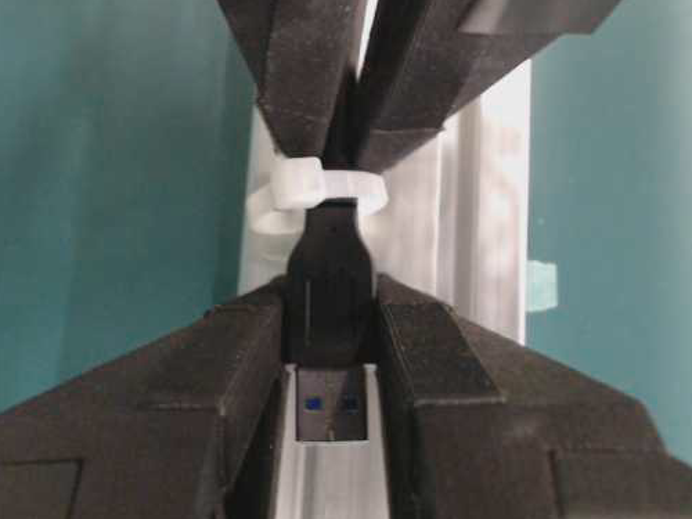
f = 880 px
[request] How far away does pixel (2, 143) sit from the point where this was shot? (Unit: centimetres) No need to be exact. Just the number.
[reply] 22
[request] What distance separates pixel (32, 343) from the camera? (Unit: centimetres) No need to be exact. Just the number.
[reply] 21
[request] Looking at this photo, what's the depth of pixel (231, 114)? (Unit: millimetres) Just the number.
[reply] 217
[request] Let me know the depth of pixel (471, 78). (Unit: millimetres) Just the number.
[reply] 119
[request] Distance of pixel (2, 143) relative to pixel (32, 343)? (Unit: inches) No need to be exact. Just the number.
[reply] 2
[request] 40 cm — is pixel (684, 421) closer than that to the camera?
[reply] Yes.
